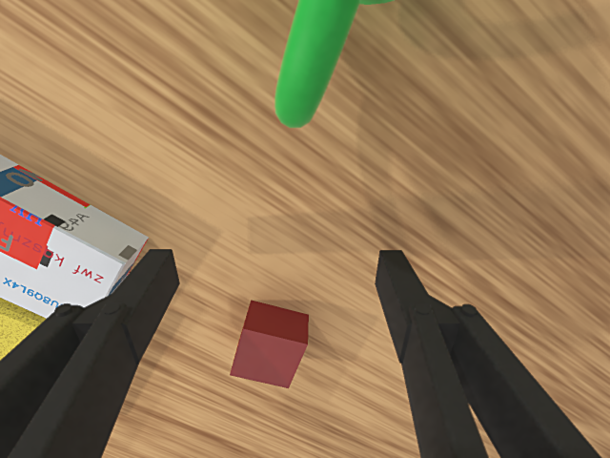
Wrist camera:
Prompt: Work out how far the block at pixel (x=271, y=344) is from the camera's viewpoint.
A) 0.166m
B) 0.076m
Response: A)

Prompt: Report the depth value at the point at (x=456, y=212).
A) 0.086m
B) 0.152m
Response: B)

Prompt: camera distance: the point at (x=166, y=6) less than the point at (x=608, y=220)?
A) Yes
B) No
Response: A)

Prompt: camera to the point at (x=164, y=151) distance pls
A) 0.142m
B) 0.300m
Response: A)

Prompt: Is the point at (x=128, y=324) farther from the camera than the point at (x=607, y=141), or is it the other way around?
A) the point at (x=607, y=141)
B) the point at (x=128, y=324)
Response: A)

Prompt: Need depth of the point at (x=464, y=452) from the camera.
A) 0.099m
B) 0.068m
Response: B)

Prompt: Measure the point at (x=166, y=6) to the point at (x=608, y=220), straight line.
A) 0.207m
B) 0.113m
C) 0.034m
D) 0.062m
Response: A)

